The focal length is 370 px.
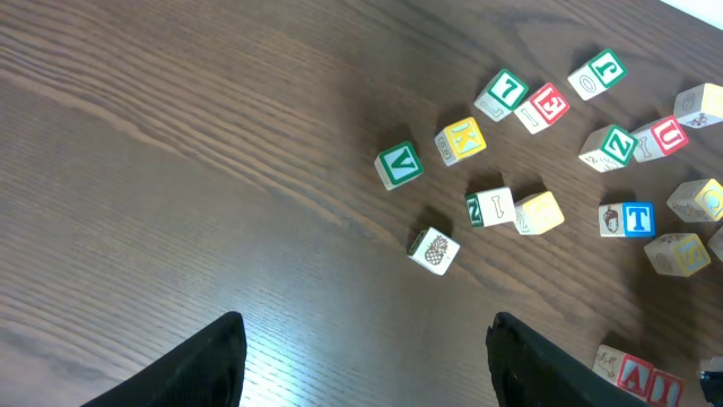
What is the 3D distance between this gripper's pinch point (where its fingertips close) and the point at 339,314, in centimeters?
23.6

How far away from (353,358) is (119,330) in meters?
0.197

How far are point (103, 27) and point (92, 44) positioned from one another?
0.73 inches

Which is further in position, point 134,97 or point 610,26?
point 610,26

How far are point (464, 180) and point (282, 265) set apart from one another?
0.601 ft

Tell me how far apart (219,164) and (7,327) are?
0.696 feet

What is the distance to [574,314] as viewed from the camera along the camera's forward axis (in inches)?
13.47

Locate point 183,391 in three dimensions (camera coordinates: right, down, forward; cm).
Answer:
(-3.3, 3.4, 6.5)

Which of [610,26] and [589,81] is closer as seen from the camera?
[589,81]

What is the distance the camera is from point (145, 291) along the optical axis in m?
0.308

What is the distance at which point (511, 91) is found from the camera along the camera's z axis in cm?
32.5

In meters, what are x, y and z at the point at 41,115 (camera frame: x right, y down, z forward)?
(-0.280, -0.076, 0.314)

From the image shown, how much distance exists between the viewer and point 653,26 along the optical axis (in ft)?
1.247

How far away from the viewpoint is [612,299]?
34.7cm

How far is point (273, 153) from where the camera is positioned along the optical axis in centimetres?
33.0

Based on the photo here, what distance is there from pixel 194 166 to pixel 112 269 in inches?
4.32

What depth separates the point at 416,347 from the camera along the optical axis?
325 mm

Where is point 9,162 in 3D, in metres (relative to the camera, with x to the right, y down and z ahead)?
(-0.301, -0.035, 0.308)

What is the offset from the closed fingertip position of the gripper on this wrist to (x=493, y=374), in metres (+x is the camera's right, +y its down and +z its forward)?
(0.035, 0.012, 0.002)

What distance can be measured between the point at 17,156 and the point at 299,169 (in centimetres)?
23.8

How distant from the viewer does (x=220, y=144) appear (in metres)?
0.326

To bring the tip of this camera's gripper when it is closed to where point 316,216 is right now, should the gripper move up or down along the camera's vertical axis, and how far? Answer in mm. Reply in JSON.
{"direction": "up", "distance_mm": 22}

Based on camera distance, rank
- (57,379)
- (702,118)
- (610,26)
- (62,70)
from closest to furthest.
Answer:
(57,379) → (62,70) → (702,118) → (610,26)

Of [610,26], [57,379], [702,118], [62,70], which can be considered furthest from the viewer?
[610,26]

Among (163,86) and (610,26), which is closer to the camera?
(163,86)

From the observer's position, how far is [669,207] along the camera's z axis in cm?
36.2

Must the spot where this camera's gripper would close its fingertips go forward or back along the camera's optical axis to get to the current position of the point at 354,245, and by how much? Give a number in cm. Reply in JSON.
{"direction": "forward", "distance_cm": 23.4}
